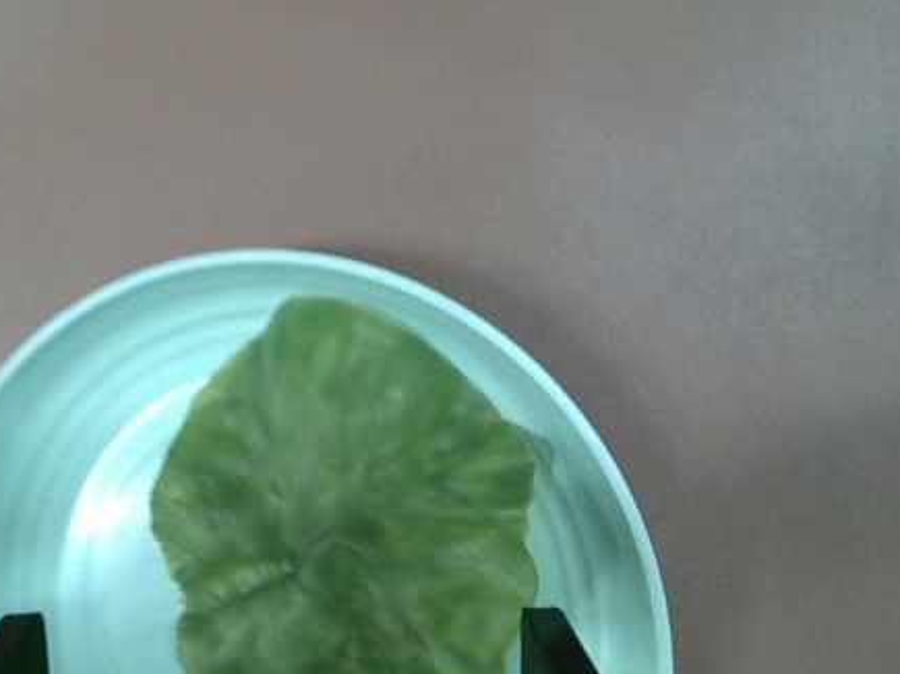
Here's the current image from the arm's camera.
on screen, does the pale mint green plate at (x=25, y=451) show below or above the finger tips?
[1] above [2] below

1

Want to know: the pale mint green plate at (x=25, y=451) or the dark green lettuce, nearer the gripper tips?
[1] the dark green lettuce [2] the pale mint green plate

1

